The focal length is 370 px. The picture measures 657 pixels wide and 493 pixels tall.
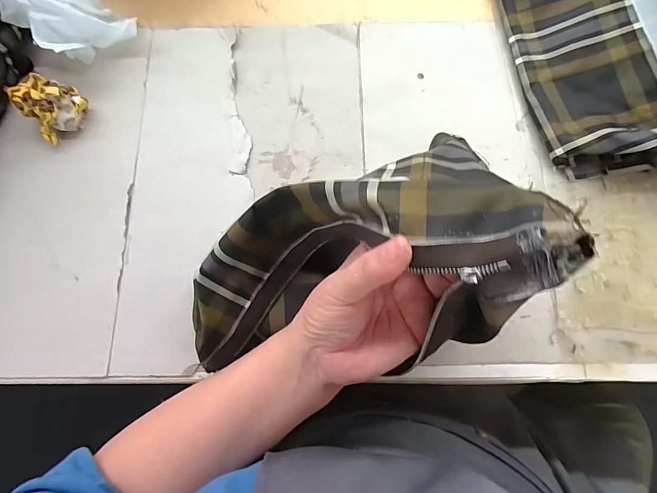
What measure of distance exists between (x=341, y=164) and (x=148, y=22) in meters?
0.282

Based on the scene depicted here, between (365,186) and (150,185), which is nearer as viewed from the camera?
(365,186)

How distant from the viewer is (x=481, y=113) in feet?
1.276

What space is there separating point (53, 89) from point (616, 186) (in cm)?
56.5

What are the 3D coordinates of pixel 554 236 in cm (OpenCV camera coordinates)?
(9.4, -0.4, 15.5)

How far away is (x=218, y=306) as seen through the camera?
0.290 metres

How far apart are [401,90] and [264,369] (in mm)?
309

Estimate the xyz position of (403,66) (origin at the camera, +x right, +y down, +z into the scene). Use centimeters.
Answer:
(8.2, -19.7, 39.7)

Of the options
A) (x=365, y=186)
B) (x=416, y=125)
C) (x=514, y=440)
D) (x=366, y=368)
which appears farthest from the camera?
(x=514, y=440)

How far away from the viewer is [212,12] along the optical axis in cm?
41.1

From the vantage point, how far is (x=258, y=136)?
378 mm

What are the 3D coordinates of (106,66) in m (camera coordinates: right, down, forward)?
(-0.246, -0.200, 0.397)

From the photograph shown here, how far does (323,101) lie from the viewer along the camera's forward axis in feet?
1.274

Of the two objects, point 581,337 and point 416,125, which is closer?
point 581,337

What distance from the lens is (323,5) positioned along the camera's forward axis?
41.8 centimetres

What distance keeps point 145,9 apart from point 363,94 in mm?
281

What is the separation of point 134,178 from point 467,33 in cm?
39.6

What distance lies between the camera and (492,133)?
38.4cm

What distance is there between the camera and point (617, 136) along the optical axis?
1.123ft

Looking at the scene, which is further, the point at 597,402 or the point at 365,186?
the point at 597,402

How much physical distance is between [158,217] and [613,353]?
43.2 cm

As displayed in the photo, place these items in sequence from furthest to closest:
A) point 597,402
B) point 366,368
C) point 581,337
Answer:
point 597,402
point 581,337
point 366,368

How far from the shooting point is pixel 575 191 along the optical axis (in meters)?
0.364
